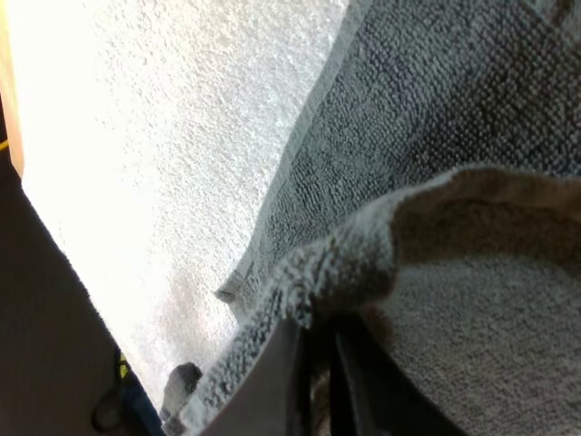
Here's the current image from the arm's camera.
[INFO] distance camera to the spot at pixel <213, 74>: 0.261 metres
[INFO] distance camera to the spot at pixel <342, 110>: 0.213 metres
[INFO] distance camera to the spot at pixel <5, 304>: 1.043 metres
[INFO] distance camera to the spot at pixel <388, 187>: 0.212 metres
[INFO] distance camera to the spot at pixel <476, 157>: 0.180 metres
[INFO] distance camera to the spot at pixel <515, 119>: 0.157 metres
